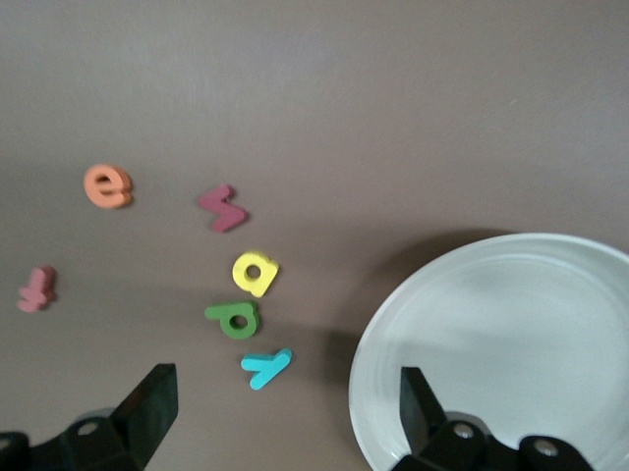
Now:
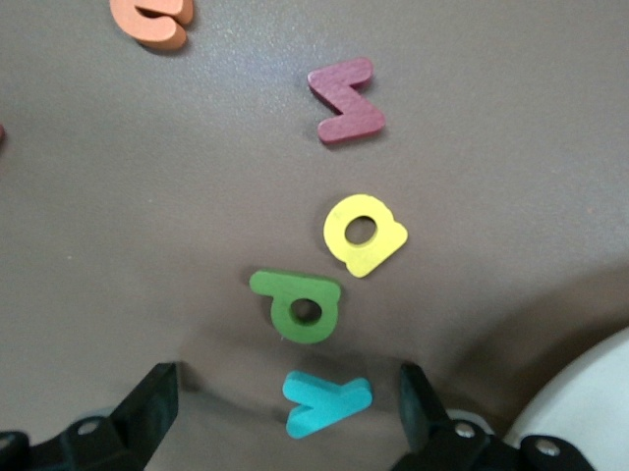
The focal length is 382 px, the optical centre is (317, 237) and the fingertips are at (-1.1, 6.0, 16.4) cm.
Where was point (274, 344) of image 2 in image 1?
[229, 342]
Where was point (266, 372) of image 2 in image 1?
[230, 358]
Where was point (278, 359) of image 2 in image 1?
[234, 350]
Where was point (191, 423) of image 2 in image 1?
[193, 395]
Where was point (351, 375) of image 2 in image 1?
[276, 348]
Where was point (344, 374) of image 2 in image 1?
[272, 348]
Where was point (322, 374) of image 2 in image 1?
[260, 352]
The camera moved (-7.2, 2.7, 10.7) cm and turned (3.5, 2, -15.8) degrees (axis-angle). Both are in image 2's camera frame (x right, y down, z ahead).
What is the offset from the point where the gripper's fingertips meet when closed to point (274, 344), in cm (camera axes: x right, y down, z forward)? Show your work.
In image 1: (229, 342)
Lens distortion: small
Corrected for the turn = (229, 342) rotated by (-3.5, -2, 15.8) degrees = (184, 338)
Shift in x = 184 - 274 = -90 px
Pixels from centre = 184 - 317 = -133 px
Depth = (focal length * move right - pixels from centre * move ahead) / shift = (382 * (-7.2) - (-133) * 10.7) / (-90) = (-2750.4 - (-1423.1)) / (-90) = -1327.3 / (-90) = 14.7 cm
Right of the camera = (x - centre x) * depth / focal length = (274 - 317) * 14.7 / 382 = -1.7 cm
Down from the camera = (y - centre y) * depth / focal length = (344 - 237) * 14.7 / 382 = 4.1 cm
From the fingertips = (right, down, depth) - fingertips = (-1.7, 4.1, 14.7) - (-1.1, 6.0, 16.4) = (-0.6, -1.9, -1.7) cm
Between the fingers? no
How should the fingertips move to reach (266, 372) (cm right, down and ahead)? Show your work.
In image 1: (230, 358)
Lens distortion: small
Corrected for the turn = (230, 358) rotated by (-3.5, -2, 15.8) degrees = (180, 354)
Shift in x = 180 - 266 = -86 px
Pixels from centre = 180 - 317 = -137 px
Depth = (focal length * move right - pixels from centre * move ahead) / shift = (382 * (-7.2) - (-137) * 10.7) / (-86) = (-2750.4 - (-1465.9)) / (-86) = -1284.5 / (-86) = 14.9 cm
Right of the camera = (x - centre x) * depth / focal length = (266 - 317) * 14.9 / 382 = -2.0 cm
Down from the camera = (y - centre y) * depth / focal length = (372 - 237) * 14.9 / 382 = 5.3 cm
From the fingertips = (right, down, depth) - fingertips = (-2.0, 5.3, 14.9) - (-1.1, 6.0, 16.4) = (-0.9, -0.7, -1.5) cm
Between the fingers? yes
